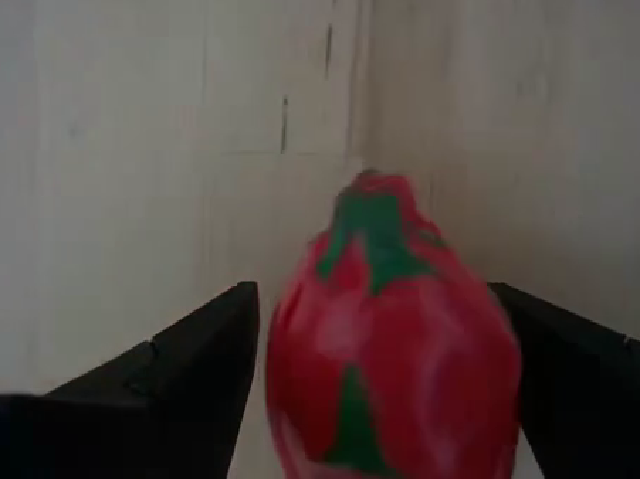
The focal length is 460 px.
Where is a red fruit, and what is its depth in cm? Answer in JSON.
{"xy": [395, 356], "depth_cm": 6.7}
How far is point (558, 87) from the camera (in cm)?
10.2
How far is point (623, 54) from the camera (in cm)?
9.9
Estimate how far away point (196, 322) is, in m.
0.082
